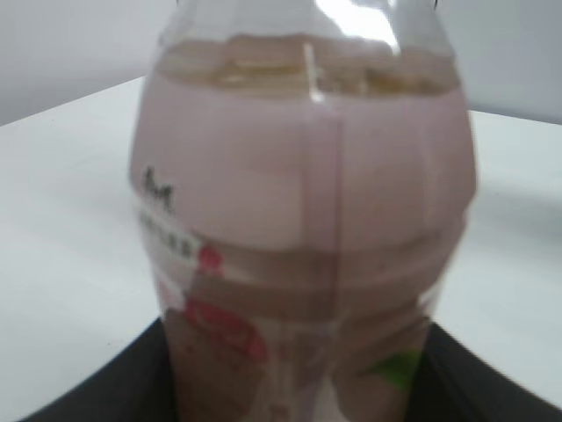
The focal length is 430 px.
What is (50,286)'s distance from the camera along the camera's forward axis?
9.87 inches

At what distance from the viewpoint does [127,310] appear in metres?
0.238

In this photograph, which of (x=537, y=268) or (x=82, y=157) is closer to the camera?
(x=537, y=268)

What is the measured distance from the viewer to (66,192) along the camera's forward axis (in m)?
0.327

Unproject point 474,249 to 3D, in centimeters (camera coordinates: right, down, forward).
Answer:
(12.4, 3.3, 28.2)

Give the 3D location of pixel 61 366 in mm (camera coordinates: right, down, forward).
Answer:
(-107, 80, 209)

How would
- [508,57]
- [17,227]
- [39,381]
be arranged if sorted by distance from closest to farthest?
1. [39,381]
2. [17,227]
3. [508,57]

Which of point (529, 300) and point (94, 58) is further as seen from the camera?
point (94, 58)

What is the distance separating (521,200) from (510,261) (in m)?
0.072

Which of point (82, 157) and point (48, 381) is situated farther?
point (82, 157)

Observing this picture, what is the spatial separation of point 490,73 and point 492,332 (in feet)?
1.030

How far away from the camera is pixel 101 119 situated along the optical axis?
0.437 metres

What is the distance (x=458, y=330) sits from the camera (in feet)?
0.757

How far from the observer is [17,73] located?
18.25 inches

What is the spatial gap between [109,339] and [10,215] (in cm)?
14.4

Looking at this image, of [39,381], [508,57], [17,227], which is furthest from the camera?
[508,57]

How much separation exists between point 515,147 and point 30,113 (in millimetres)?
506

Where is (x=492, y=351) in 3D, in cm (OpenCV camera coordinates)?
(10.5, 7.7, 21.9)

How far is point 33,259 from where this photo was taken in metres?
0.268

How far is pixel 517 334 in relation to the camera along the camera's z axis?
22.7cm

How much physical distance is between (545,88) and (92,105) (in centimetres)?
46.0

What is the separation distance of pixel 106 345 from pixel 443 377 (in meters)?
0.189

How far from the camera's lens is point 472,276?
10.34 inches
